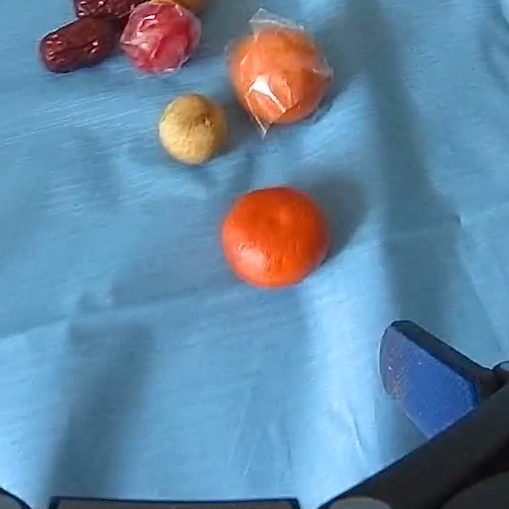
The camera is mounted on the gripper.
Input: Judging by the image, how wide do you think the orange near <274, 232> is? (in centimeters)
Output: Probably around 3.8 cm.
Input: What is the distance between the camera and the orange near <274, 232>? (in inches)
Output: Roughly 8.5 in.
